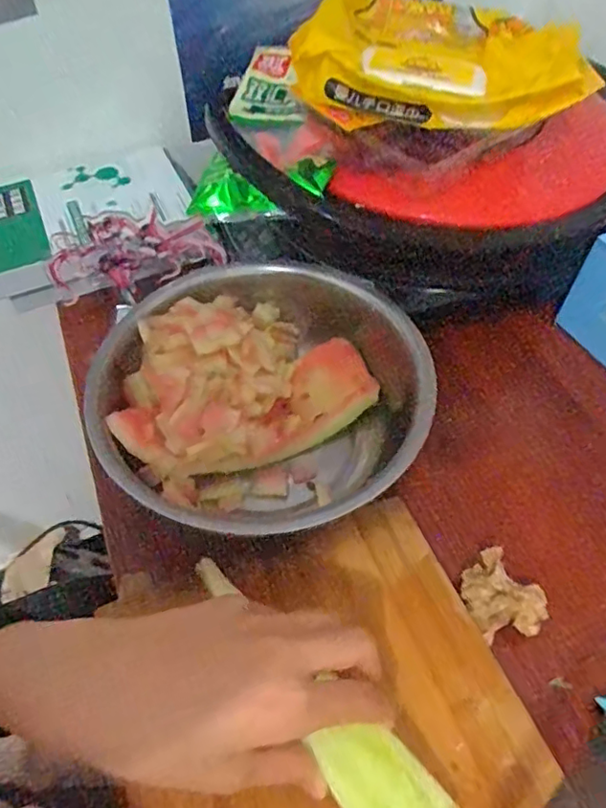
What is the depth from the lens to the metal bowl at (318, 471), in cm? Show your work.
Edges: (82, 401), (436, 401)
Physical size across the view ≈ 25.8 cm
Size in pixels = 436 - 82 = 354 px
Focal length ≈ 580 px
Distance = focal length · physical size / size in pixels = 580 · 25.8 / 354 = 42.3 cm
